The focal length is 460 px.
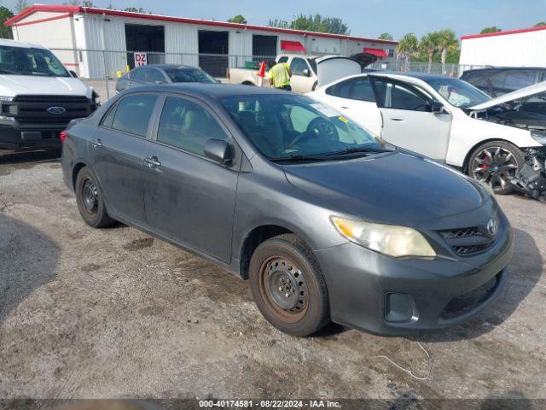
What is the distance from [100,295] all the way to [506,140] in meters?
5.79

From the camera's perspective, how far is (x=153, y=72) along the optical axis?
12602 millimetres

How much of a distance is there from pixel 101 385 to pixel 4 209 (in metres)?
3.92

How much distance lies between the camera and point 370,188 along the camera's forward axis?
303cm

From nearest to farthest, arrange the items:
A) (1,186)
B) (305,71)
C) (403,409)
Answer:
(403,409) → (1,186) → (305,71)

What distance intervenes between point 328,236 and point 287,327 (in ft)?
2.51

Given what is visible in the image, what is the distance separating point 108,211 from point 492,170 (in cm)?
536

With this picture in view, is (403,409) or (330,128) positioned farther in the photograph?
(330,128)

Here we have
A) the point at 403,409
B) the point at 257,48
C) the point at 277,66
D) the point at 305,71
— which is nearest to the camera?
the point at 403,409

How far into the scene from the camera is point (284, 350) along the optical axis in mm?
2986

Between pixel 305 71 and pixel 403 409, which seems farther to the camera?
pixel 305 71

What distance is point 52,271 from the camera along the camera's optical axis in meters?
4.02

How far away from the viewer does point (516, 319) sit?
3.44m

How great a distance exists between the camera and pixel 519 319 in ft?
11.3

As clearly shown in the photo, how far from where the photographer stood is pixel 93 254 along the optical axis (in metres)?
4.40

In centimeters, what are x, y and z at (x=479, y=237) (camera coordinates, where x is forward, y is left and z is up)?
(296, -135, -21)

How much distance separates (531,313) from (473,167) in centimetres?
373

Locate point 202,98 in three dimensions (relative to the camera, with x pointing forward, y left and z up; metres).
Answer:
(3.73, 0.58, 0.87)

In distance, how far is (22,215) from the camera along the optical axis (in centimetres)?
542

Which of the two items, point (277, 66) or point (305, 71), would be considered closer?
point (277, 66)

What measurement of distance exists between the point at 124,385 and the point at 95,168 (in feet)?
8.60

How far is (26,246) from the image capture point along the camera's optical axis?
179 inches

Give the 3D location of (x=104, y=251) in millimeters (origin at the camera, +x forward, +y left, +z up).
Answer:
(4465, 1653, -456)
